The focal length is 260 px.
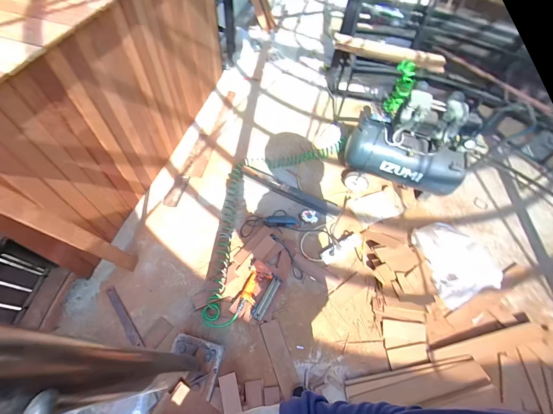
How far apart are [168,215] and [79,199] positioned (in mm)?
448

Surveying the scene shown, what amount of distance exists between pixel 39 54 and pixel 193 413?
1032 millimetres

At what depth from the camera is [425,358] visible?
1.200m

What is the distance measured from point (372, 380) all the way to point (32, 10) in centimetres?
191.4

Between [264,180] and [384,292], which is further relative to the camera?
[264,180]

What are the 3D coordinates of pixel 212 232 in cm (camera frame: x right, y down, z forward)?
(-34.9, 13.7, 142.3)

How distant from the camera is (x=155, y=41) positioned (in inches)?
50.68

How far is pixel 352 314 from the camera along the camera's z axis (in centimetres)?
127.3

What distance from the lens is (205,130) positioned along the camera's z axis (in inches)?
72.24

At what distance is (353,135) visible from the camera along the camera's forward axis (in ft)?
5.246

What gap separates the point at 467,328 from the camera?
1.292 m

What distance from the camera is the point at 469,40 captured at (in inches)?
83.21

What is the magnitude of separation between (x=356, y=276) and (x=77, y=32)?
1.507 m

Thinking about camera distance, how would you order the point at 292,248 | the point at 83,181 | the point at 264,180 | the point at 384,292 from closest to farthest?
the point at 83,181 < the point at 384,292 < the point at 292,248 < the point at 264,180

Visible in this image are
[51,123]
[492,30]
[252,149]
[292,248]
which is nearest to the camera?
[51,123]

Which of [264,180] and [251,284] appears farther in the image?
[264,180]

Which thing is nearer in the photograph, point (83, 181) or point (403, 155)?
point (83, 181)

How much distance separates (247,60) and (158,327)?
7.503 ft

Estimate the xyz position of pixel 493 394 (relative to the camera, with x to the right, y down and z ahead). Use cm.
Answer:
(92.0, 79.7, 110.4)

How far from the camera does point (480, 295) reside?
134.8 cm

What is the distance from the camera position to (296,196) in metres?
1.597

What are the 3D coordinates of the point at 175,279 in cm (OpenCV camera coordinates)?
(-49.8, 35.7, 128.1)

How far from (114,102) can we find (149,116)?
276 millimetres
